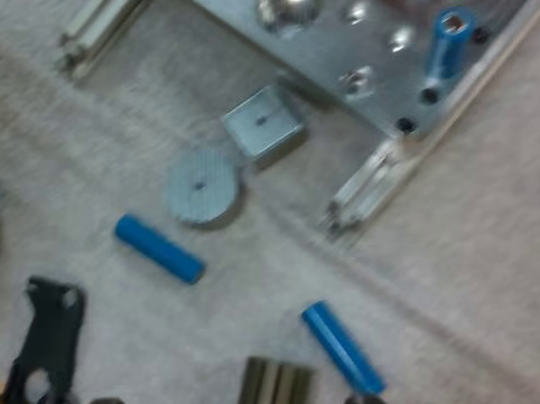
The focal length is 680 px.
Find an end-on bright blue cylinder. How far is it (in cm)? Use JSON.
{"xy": [455, 26], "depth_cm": 35.6}
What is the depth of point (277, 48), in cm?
41.7
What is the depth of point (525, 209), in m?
0.425
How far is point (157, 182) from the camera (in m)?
0.476
